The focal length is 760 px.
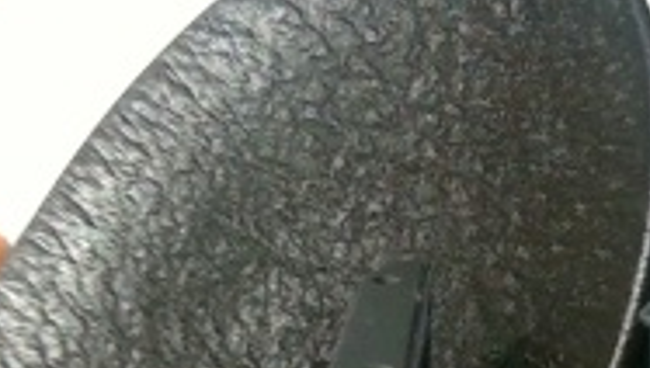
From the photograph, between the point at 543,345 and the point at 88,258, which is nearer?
the point at 543,345

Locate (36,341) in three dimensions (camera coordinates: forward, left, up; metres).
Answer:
(0.219, 0.077, -0.044)

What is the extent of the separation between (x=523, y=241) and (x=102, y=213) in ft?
0.498

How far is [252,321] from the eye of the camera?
0.566ft

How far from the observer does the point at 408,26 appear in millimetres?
183

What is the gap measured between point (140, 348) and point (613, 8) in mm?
136

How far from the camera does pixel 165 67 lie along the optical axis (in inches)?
9.63

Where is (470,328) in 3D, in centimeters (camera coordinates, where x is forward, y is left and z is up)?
(11.0, -2.2, -2.2)

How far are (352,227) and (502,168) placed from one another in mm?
45

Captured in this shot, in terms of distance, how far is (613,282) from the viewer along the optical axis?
89 mm

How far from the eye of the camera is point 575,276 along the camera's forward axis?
95mm

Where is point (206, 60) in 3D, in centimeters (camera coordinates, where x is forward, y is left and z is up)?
(23.3, 3.2, 3.5)

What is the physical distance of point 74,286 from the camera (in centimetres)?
22.3

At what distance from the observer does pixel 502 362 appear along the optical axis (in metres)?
0.097

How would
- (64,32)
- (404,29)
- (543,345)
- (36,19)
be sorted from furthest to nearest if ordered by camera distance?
(36,19), (64,32), (404,29), (543,345)

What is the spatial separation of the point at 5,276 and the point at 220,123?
0.269 ft

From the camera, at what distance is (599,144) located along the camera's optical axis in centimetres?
10.8

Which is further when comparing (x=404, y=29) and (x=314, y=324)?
(x=404, y=29)

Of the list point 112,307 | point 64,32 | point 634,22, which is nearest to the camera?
point 634,22

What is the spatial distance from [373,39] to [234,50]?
0.170 feet

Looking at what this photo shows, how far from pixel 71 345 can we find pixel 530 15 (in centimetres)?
14.5

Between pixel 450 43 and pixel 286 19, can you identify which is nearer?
pixel 450 43

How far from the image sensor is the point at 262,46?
8.64 inches
